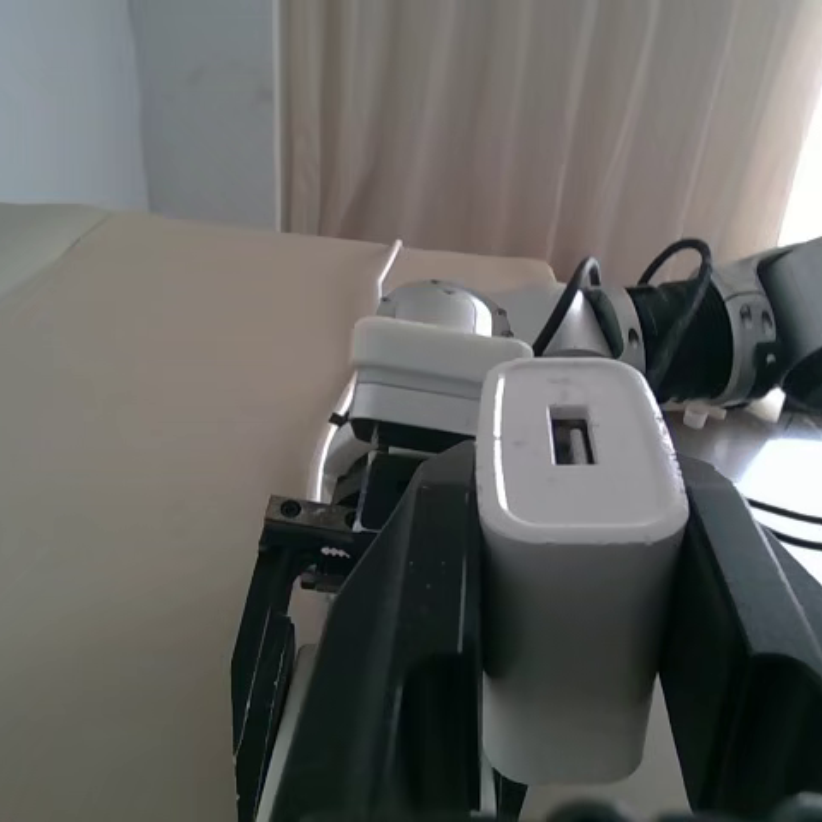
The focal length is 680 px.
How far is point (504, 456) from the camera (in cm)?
7.7
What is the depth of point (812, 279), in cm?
30.4
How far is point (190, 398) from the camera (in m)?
0.39
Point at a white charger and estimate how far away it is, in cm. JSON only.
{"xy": [581, 495], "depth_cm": 7.2}
